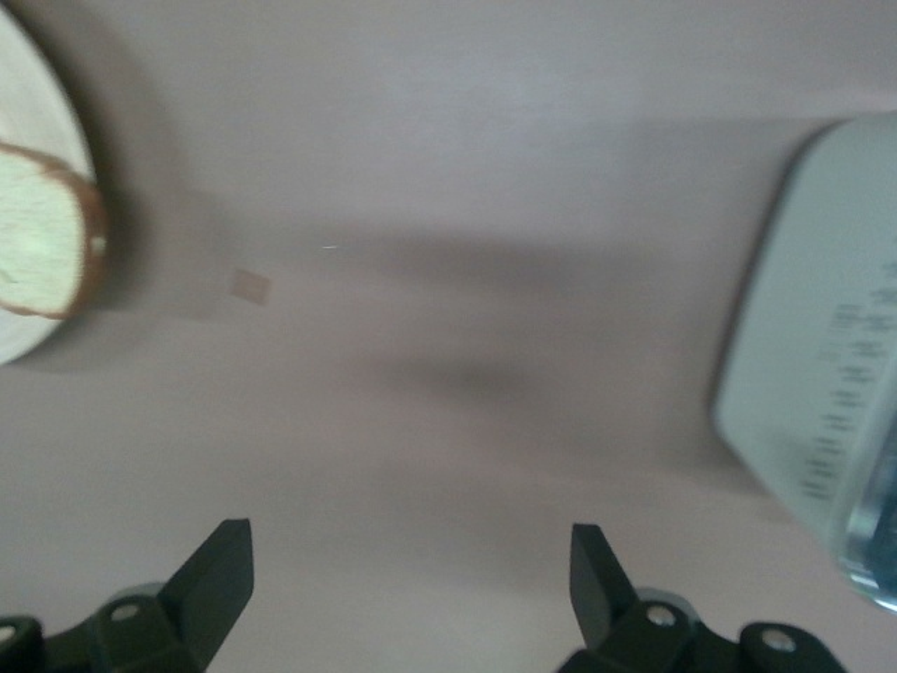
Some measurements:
**Would the toaster near column 822, row 422 have to move leftward in the image to sit directly above or below the bread near column 42, row 232? Return JSON.**
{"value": "yes"}

**Scanning sideways across the image, starting from which edge, right or left, would the bread near column 42, row 232 turn up sooner? Return JSON.**
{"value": "left"}

**Reading the picture as a north-up map, is the toaster near column 822, row 422 further north than the bread near column 42, row 232? Return JSON.**
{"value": "no"}

